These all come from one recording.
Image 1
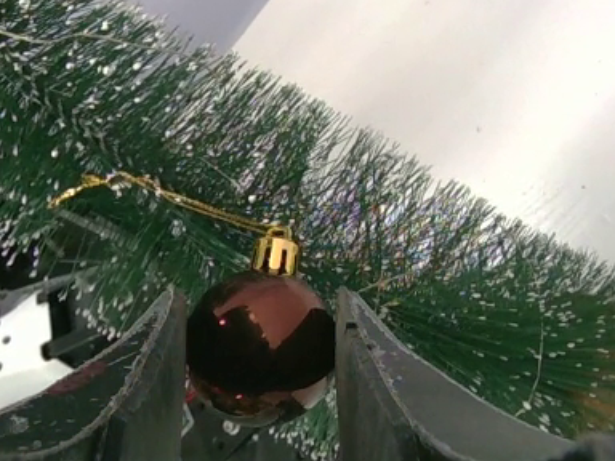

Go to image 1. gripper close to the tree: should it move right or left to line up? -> left
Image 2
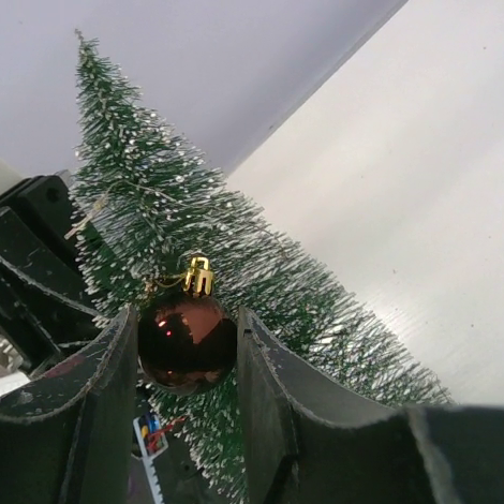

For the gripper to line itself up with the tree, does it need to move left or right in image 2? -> left
